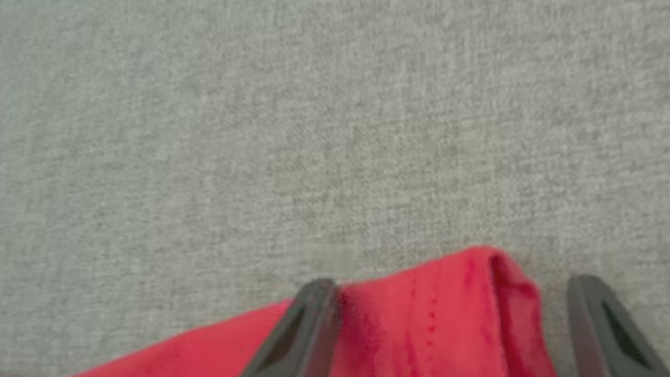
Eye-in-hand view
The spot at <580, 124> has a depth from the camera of 108 millimeters.
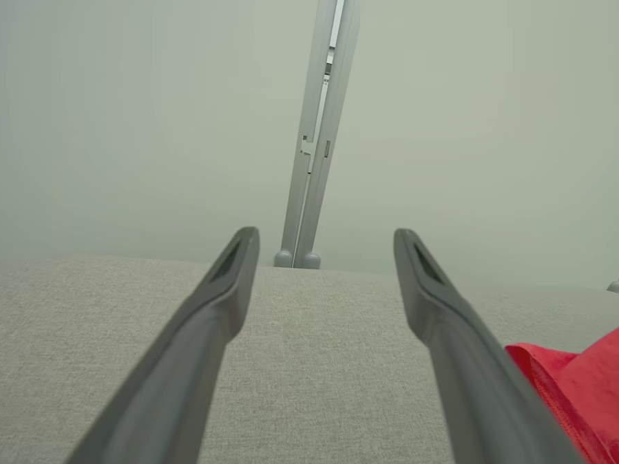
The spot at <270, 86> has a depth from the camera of 630 millimeters.
